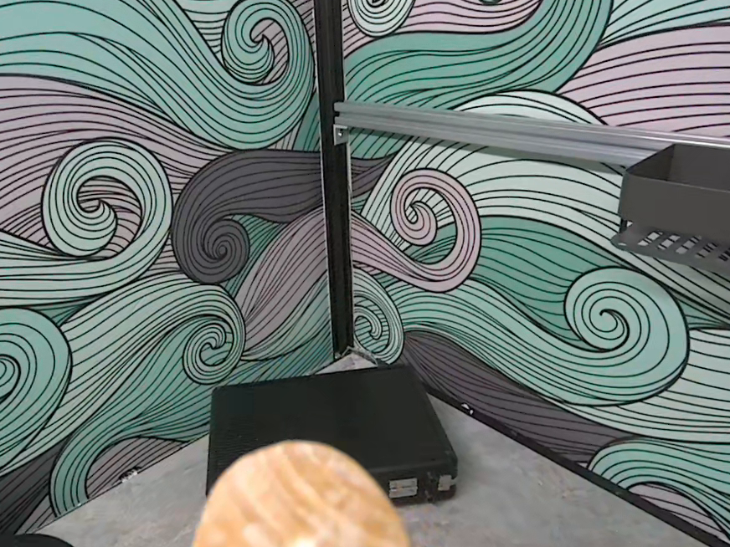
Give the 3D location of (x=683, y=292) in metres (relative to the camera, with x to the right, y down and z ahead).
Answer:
(0.331, 0.020, 0.647)

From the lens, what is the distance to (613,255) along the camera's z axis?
0.686m

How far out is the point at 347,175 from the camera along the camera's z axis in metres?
0.943

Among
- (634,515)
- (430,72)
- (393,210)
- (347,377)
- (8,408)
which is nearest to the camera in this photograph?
(8,408)

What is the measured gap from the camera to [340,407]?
0.773m

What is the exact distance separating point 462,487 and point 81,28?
2.263 feet

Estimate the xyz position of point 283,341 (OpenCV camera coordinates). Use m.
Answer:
(-0.143, 0.110, 0.955)

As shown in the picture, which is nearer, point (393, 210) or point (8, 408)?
point (8, 408)

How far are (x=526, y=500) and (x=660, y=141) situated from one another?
1.330ft

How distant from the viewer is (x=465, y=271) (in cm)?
83.3

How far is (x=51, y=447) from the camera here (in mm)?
688

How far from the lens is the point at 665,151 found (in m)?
0.554

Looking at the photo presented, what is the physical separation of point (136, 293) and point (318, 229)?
33.5cm

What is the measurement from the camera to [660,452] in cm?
70.5

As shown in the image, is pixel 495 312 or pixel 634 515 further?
pixel 495 312

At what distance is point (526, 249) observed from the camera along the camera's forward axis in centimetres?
75.8

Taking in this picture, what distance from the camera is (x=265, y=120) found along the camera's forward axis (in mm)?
828

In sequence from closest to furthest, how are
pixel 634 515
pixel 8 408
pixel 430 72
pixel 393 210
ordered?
pixel 8 408 < pixel 634 515 < pixel 430 72 < pixel 393 210

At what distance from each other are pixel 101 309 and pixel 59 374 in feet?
0.308

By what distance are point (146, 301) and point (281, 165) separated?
284 millimetres

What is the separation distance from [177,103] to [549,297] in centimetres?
53.3

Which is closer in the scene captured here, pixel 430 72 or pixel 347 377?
pixel 430 72

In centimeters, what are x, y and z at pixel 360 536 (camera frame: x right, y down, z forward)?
(-0.1, 3.0, 6.9)
